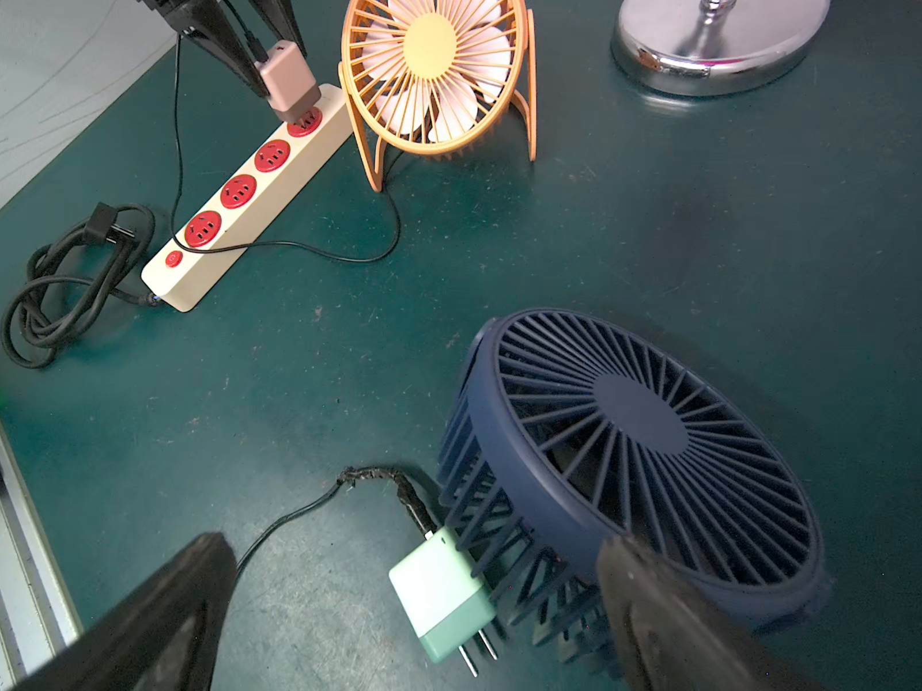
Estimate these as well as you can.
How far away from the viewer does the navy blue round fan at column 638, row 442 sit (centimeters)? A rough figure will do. 14 centimeters
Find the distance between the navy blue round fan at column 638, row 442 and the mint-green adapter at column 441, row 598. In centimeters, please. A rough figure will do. 13 centimeters
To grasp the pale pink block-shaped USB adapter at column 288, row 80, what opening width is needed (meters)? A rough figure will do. 0.04 meters
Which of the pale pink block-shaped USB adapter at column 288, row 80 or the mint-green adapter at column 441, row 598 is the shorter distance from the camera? The mint-green adapter
